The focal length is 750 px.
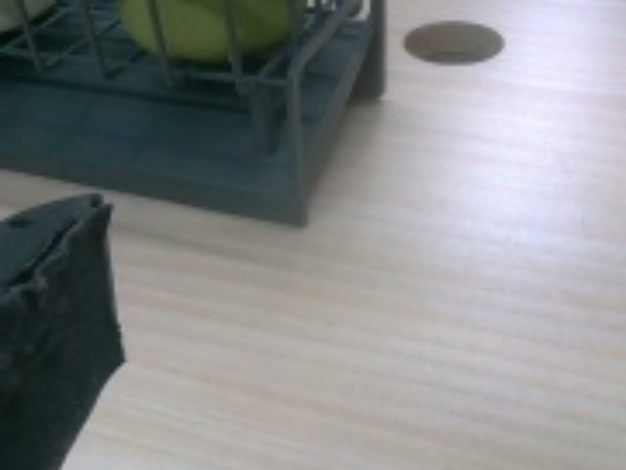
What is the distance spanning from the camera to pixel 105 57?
30.7 centimetres

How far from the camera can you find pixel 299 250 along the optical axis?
256 mm

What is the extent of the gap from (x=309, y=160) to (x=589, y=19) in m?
0.203

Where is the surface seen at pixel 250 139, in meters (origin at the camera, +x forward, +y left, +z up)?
(0.274, 0.022, 0.035)

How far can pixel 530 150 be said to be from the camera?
290 millimetres

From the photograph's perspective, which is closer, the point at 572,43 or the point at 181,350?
the point at 181,350

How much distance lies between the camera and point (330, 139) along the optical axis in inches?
11.33

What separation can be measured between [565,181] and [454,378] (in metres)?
0.102

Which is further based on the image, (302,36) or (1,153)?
(1,153)

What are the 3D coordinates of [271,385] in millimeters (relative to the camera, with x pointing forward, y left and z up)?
(213, 11, -41)

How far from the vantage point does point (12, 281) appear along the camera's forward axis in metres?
0.076

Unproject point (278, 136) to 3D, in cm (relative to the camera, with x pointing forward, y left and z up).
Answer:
(27.3, 1.2, 3.6)

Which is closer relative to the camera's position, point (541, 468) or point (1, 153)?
point (541, 468)

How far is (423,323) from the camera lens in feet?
0.743

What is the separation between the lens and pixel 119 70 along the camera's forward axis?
304 mm

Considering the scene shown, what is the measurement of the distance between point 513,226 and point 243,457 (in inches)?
4.74

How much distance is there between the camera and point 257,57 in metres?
0.271

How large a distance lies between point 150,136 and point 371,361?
0.127 meters

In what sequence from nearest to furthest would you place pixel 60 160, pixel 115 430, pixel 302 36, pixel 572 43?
pixel 115 430
pixel 302 36
pixel 60 160
pixel 572 43

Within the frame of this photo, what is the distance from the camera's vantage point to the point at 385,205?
271 millimetres

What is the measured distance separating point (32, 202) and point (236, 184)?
0.082 metres

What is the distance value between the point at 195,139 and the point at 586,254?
0.472ft

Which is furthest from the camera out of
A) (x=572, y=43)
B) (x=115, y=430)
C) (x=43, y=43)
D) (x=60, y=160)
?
(x=572, y=43)
